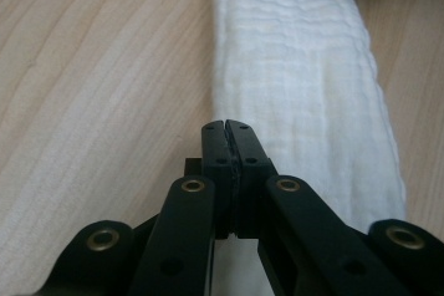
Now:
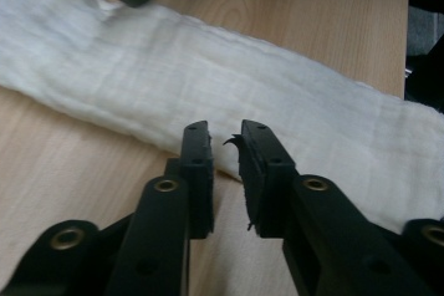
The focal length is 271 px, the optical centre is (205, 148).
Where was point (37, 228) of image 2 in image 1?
hidden
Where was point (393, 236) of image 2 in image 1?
on the gripper
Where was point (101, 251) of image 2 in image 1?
on the gripper
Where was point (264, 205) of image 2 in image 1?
on the gripper
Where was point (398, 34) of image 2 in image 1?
out of view
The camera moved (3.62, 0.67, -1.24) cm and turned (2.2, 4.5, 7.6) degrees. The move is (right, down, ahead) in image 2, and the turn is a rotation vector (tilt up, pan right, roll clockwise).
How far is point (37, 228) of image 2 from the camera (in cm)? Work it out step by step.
Match in image 1: hidden, so can't triangulate
Estimated depth ≈ 11.2 cm
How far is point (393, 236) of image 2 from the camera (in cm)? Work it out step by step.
Match in image 1: it moves with the camera, so can't triangulate
Estimated depth ≈ 6.2 cm
